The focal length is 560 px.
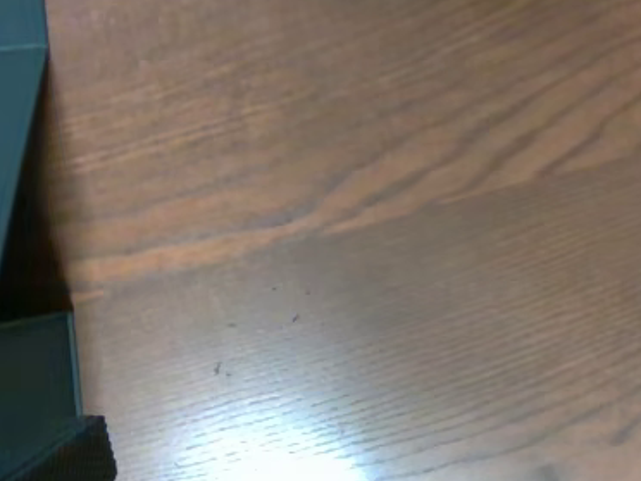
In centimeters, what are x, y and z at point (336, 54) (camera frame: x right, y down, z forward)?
(1.1, -11.6, 35.4)

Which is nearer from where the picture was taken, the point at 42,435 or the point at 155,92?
the point at 42,435

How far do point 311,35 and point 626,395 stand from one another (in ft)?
0.999

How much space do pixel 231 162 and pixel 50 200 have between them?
0.117m

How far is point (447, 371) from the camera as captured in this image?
13.73 inches

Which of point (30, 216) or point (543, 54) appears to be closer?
point (543, 54)

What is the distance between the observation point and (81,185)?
1.210 feet

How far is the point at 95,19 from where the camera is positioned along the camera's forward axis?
0.367 metres

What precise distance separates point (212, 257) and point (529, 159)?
0.210 meters

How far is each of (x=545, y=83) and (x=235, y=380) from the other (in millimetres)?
272

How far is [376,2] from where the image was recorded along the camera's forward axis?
0.352 m

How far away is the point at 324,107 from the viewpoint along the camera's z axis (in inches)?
13.97

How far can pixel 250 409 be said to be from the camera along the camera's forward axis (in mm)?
360

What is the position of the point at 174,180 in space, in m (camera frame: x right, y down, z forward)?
(-0.090, -0.038, 0.364)

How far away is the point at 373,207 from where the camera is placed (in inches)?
13.88

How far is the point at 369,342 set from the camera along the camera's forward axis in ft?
1.159

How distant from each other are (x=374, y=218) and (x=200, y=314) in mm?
126

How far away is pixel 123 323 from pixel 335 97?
0.196 metres

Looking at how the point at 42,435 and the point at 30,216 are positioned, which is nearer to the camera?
the point at 42,435

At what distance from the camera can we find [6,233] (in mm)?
310

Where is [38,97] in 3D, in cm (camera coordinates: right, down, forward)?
(-17.5, -9.0, 37.1)
